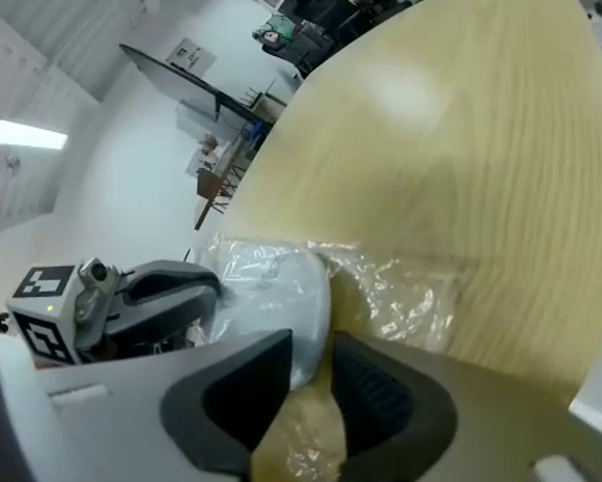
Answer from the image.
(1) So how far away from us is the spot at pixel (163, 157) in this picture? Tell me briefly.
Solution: About 258.4 centimeters.
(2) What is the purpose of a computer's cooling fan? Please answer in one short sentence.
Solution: It moves air to carry heat away from the computer's components.
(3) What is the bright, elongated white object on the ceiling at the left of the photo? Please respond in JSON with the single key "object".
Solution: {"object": "ceiling light"}
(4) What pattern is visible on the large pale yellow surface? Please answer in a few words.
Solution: Wood grain
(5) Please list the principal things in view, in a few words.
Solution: Grippers, clear plastic bag, table, whiteboard, ceiling light
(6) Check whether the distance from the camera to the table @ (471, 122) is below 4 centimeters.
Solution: No
